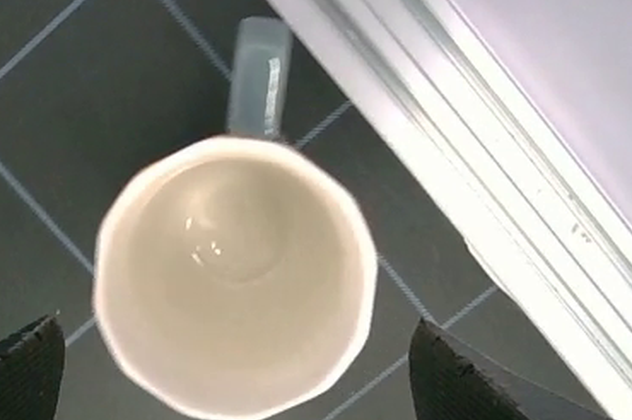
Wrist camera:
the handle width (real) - 16 mm
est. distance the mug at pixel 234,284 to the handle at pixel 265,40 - 130 mm
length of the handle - 35 mm
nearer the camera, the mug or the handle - the handle
